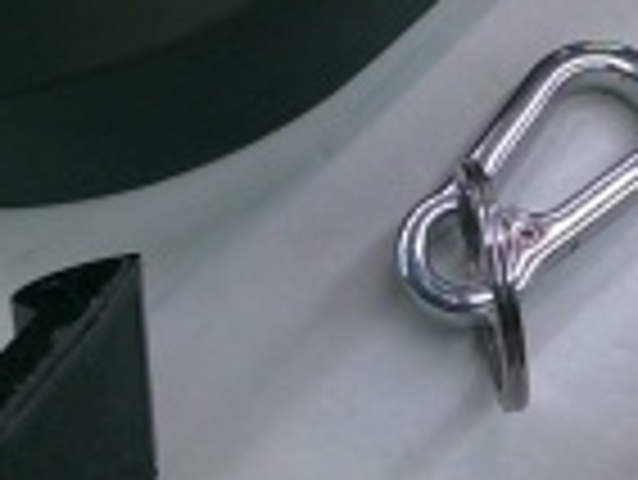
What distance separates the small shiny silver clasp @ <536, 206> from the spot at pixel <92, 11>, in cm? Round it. 7
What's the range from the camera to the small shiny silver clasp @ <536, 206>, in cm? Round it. 14
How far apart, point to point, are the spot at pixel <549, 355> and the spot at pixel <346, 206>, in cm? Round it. 3
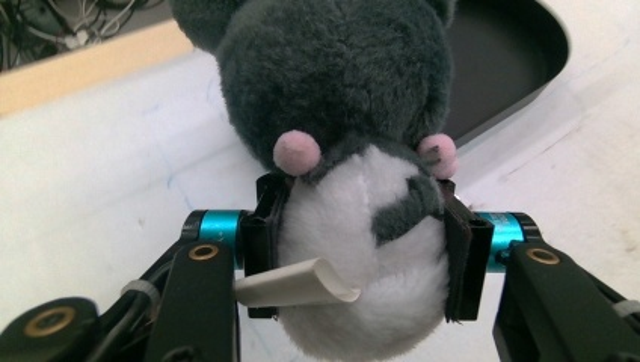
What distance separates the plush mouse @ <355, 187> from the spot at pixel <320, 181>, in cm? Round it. 1
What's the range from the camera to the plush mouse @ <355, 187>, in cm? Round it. 8
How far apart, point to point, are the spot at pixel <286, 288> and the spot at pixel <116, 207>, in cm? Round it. 20
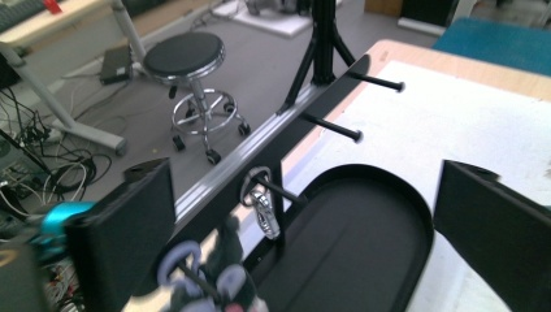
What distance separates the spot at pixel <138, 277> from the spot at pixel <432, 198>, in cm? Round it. 38
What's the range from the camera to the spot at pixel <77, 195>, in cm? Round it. 126
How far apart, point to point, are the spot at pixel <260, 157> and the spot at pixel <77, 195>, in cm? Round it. 141
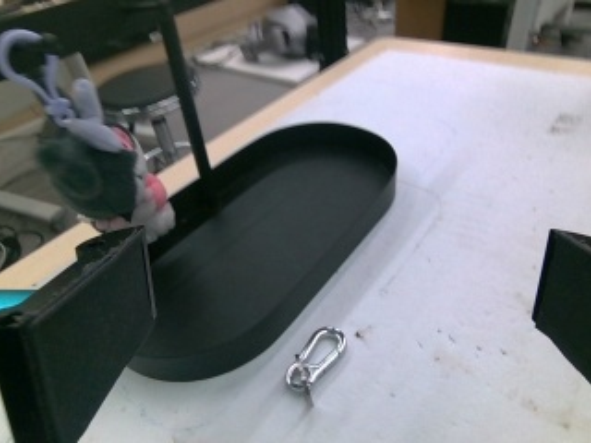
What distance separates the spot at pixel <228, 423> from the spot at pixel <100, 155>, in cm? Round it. 17
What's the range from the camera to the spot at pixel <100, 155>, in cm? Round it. 24
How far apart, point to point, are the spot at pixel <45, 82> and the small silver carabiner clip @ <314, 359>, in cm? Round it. 22
